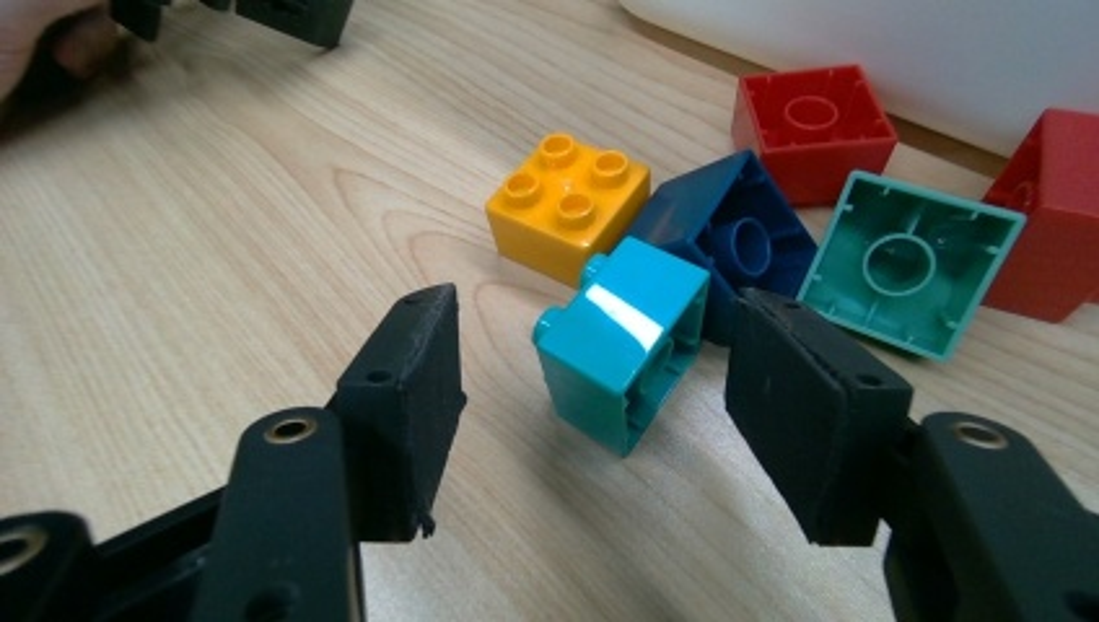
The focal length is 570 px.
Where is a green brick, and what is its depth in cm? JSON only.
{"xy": [908, 260], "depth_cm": 12.0}
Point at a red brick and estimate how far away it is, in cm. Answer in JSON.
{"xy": [815, 125], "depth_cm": 14.7}
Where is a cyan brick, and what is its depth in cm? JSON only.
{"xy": [623, 340], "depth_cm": 10.2}
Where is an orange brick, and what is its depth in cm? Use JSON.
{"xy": [566, 200], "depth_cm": 13.7}
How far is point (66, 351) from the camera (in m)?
0.162
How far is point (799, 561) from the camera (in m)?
0.106
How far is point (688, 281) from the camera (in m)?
0.107
